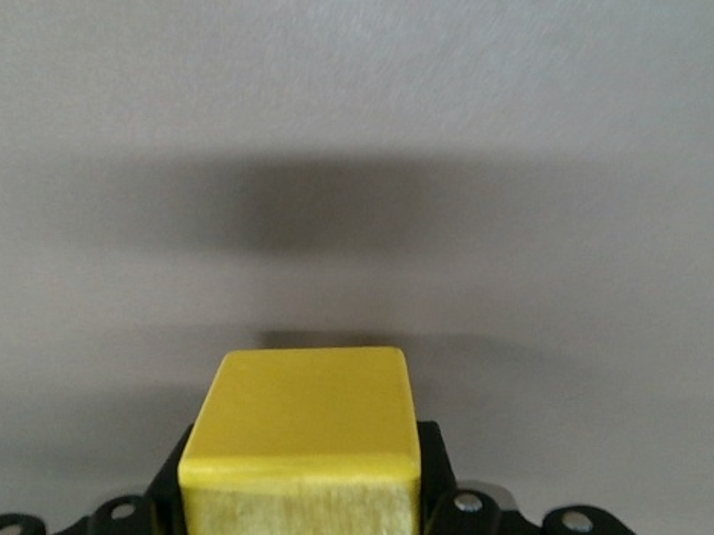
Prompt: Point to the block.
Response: (302, 433)

